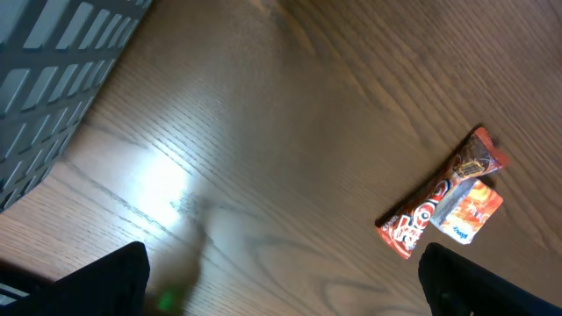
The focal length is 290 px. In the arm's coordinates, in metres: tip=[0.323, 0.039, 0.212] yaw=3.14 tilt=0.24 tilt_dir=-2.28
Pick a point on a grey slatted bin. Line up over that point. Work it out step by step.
Grey slatted bin: pixel (65, 36)
Where the gripper would land: (249, 133)
Error right in the image: about -0.101 m
Error up in the image: about 0.079 m
Image right, in the arm's axes = (cos(yaw), sin(yaw)) = (cos(3.14), sin(3.14)) = (-1.000, 0.002)
Image up, in the arm's axes = (-sin(yaw), cos(yaw)) = (-0.002, -1.000)
Move = error right * image right + error up * image up = -0.101 * (-1.000, 0.002) + 0.079 * (-0.002, -1.000) = (0.101, -0.079) m
Target = tip + move = (0.323, 0.039) + (0.101, -0.079) = (0.424, -0.040) m
Length of the move = sqrt(0.101^2 + (-0.079)^2) = 0.128 m
Lined up already (within 0.02 m)? 0.128 >= 0.02, so no
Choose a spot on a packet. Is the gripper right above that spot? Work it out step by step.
Packet: pixel (479, 159)
Where the gripper would land: (249, 133)
Error right in the image: about 0.257 m
Error up in the image: about -0.029 m
Image right, in the arm's axes = (cos(yaw), sin(yaw)) = (cos(3.14), sin(3.14)) = (-1.000, 0.002)
Image up, in the arm's axes = (-sin(yaw), cos(yaw)) = (-0.002, -1.000)
Move = error right * image right + error up * image up = 0.257 * (-1.000, 0.002) + (-0.029) * (-0.002, -1.000) = (-0.257, 0.030) m
Target = tip + move = (0.323, 0.039) + (-0.257, 0.030) = (0.066, 0.069) m
Length of the move = sqrt((-0.257)^2 + 0.030^2) = 0.259 m
Lined up (within 0.02 m)? 0.259 >= 0.02, so no
